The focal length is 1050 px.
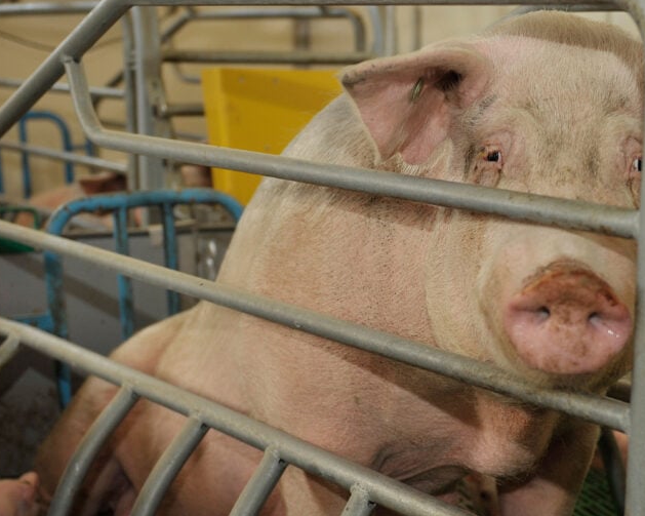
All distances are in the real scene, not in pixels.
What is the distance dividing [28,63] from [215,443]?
525cm

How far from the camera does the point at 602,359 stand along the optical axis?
3.88 feet

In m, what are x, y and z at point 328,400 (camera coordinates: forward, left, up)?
(1.83, -0.01, -0.25)

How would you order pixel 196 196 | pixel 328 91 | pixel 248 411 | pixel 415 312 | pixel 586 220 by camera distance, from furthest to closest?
pixel 328 91 > pixel 196 196 > pixel 248 411 > pixel 415 312 > pixel 586 220

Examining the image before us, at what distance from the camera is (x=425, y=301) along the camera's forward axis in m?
1.73

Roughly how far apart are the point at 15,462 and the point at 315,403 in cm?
157

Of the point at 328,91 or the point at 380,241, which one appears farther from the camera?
the point at 328,91

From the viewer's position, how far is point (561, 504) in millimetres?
1987

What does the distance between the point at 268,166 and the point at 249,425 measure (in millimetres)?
467

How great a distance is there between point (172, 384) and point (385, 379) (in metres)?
0.62

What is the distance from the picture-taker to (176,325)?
251cm

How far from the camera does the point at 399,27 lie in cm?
579

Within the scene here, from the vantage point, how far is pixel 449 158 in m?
1.58

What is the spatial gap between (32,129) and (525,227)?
6127mm

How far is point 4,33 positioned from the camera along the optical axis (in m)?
6.76

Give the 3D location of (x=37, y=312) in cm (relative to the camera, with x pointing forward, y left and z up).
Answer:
(311, 85, -16)

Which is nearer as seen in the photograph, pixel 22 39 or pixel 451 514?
pixel 451 514

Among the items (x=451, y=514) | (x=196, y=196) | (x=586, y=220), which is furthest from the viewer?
(x=196, y=196)

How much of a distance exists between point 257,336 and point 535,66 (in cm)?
78

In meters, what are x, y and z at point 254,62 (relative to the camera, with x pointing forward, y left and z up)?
(4.19, 0.27, 0.77)

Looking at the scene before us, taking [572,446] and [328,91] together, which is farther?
[328,91]

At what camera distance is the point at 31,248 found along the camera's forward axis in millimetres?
3093

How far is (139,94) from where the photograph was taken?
3.80m
